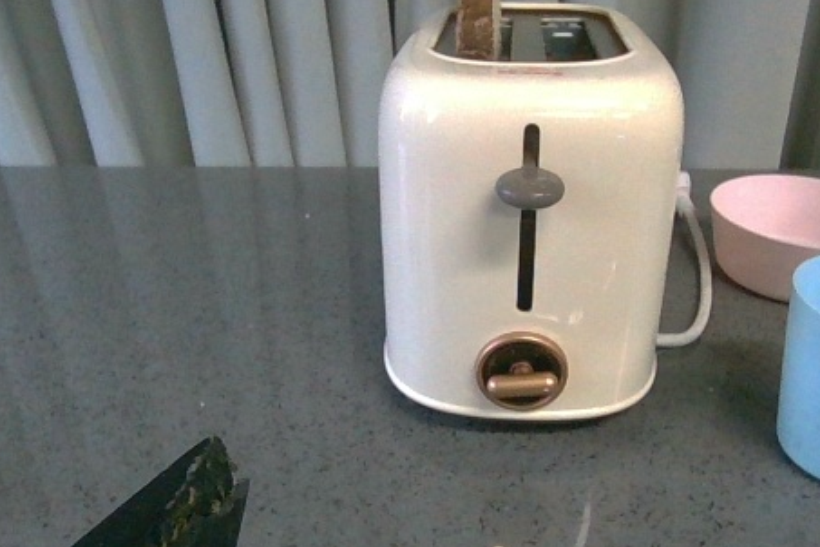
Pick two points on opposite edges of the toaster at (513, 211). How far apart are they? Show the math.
True size ≈ 12.0 cm
Opposite edges: (381, 211), (674, 211)
Size in pixels = 674 - 381 = 293 px
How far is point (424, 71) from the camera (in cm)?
28.2
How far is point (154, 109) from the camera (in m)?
0.66
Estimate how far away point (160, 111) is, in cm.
65.8
